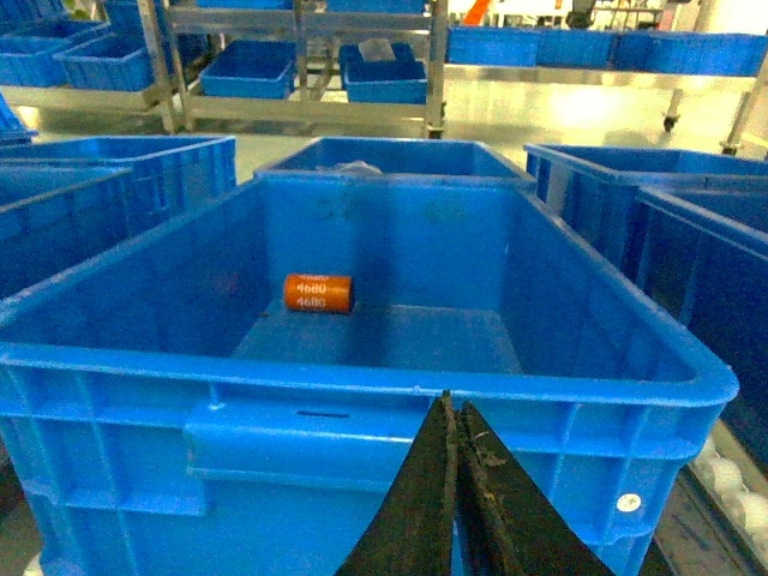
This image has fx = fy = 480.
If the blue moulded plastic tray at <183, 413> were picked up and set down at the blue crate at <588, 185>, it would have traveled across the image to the right.
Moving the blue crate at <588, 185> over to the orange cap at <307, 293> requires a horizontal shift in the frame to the left.
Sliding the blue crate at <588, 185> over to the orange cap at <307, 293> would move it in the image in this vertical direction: down.
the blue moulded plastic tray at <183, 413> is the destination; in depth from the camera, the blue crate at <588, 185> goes closer
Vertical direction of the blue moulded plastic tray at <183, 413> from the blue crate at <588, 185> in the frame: down
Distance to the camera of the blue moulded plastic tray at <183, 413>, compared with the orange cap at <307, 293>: closer.
